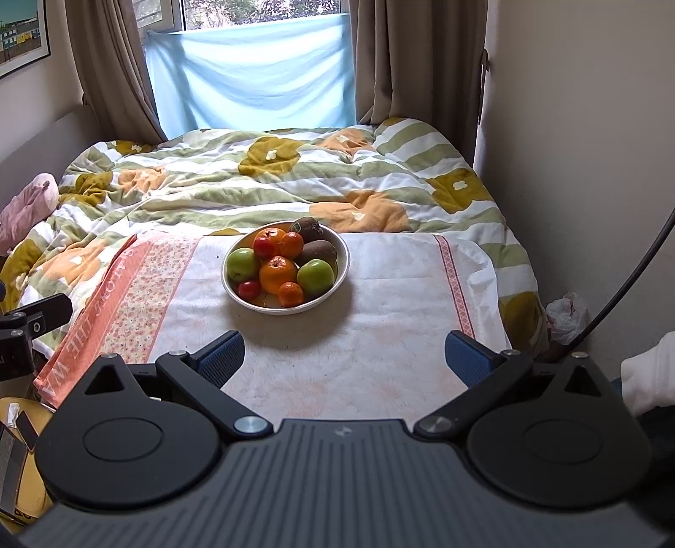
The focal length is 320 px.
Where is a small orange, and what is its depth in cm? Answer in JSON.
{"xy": [279, 271], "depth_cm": 43.6}
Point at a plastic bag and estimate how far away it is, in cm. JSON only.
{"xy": [565, 312], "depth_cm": 71.3}
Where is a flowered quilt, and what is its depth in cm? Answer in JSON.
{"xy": [397, 175], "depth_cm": 98.8}
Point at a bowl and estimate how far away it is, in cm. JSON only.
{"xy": [273, 307], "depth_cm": 44.3}
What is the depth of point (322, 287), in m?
0.43
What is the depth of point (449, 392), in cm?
34.4
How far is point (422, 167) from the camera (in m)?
1.11
